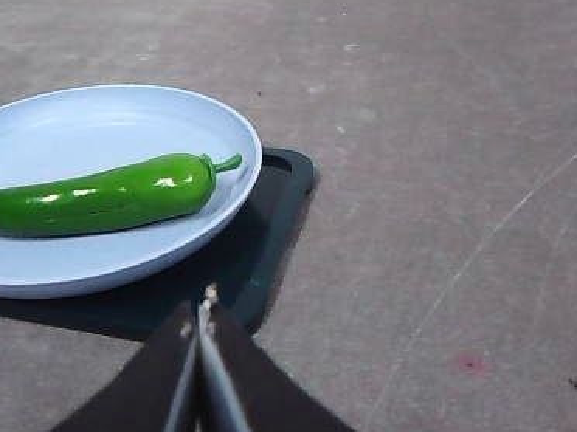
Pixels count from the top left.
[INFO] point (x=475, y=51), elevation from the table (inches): 0.0
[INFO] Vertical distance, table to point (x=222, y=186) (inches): 0.7
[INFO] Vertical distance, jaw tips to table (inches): 4.9
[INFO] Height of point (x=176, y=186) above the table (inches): 1.2
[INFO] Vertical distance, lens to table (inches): 8.5
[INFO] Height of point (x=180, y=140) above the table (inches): 0.6
